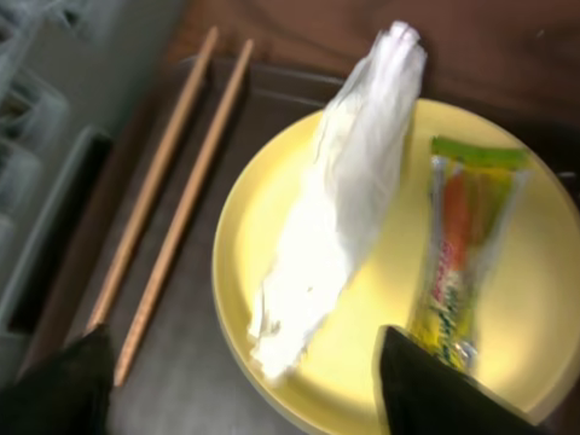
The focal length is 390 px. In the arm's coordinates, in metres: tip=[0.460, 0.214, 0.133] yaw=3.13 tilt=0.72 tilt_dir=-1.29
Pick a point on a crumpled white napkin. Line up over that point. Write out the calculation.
Crumpled white napkin: at (343, 207)
Spot straight below the gripper: (301, 337)
Error right in the picture: about 0.027 m
Error up in the picture: about 0.070 m
Picture right, in the arm's axes = (cos(yaw), sin(yaw)) = (cos(3.13), sin(3.13)) = (-1.000, 0.012)
Picture up, in the arm's axes = (-sin(yaw), cos(yaw)) = (-0.012, -1.000)
Move = error right * picture right + error up * picture up = 0.027 * (-1.000, 0.012) + 0.070 * (-0.012, -1.000) = (-0.028, -0.070) m
Target = tip + move = (0.460, 0.214) + (-0.028, -0.070) = (0.432, 0.144) m
Distance to move = sqrt((-0.028)^2 + (-0.070)^2) = 0.075 m
Lined up before the move (within 0.02 m)? 0.075 >= 0.02, so no
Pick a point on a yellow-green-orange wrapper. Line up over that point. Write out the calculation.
Yellow-green-orange wrapper: at (464, 266)
Spot straight below the gripper: (301, 337)
Error right in the picture: about 0.086 m
Error up in the picture: about 0.037 m
Picture right, in the arm's axes = (cos(yaw), sin(yaw)) = (cos(3.13), sin(3.13)) = (-1.000, 0.012)
Picture up, in the arm's axes = (-sin(yaw), cos(yaw)) = (-0.012, -1.000)
Move = error right * picture right + error up * picture up = 0.086 * (-1.000, 0.012) + 0.037 * (-0.012, -1.000) = (-0.086, -0.036) m
Target = tip + move = (0.460, 0.214) + (-0.086, -0.036) = (0.374, 0.178) m
Distance to move = sqrt((-0.086)^2 + (-0.036)^2) = 0.093 m
Lined up before the move (within 0.02 m)? 0.093 >= 0.02, so no
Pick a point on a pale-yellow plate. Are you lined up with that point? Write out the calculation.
Pale-yellow plate: at (535, 301)
Spot straight below the gripper: (301, 337)
Error right in the picture: about 0.116 m
Error up in the picture: about 0.019 m
Picture right, in the arm's axes = (cos(yaw), sin(yaw)) = (cos(3.13), sin(3.13)) = (-1.000, 0.012)
Picture up, in the arm's axes = (-sin(yaw), cos(yaw)) = (-0.012, -1.000)
Move = error right * picture right + error up * picture up = 0.116 * (-1.000, 0.012) + 0.019 * (-0.012, -1.000) = (-0.116, -0.018) m
Target = tip + move = (0.460, 0.214) + (-0.116, -0.018) = (0.344, 0.196) m
Distance to move = sqrt((-0.116)^2 + (-0.018)^2) = 0.117 m
Lined up (within 0.02 m)? 0.117 >= 0.02, so no
